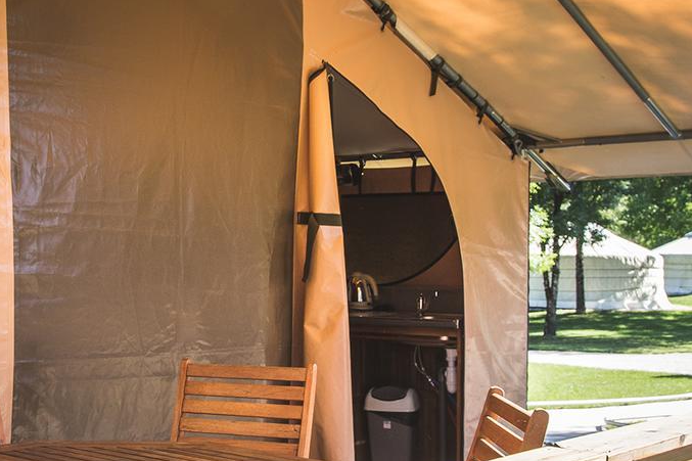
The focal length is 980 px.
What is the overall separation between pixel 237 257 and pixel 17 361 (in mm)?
1142

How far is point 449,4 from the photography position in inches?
181

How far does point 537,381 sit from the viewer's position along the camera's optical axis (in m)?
11.0

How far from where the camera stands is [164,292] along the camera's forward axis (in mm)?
3857

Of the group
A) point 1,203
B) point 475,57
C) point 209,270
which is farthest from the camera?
point 475,57

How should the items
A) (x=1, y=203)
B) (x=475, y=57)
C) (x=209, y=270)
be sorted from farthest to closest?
(x=475, y=57)
(x=209, y=270)
(x=1, y=203)

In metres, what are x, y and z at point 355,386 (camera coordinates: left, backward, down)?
(-0.05, -6.00, 0.96)

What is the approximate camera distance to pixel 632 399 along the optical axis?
9.48 metres

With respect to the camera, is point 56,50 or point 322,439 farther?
point 322,439

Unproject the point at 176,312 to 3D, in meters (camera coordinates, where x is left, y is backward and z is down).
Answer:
(0.69, -3.91, 0.33)

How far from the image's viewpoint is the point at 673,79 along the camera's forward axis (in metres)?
4.83

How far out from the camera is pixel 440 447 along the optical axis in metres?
5.83

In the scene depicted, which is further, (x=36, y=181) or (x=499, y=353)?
(x=499, y=353)

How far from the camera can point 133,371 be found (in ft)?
12.2

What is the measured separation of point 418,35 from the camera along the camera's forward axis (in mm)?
4952

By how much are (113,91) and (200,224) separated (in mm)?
670

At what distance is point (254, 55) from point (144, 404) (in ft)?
5.25

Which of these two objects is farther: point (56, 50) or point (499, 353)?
point (499, 353)

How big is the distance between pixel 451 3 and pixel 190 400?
238 centimetres

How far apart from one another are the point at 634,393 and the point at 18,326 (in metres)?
7.88

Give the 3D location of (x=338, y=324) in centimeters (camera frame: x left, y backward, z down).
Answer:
(3, -439, 42)

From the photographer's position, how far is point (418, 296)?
20.3 ft

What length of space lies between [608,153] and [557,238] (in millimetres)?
10496
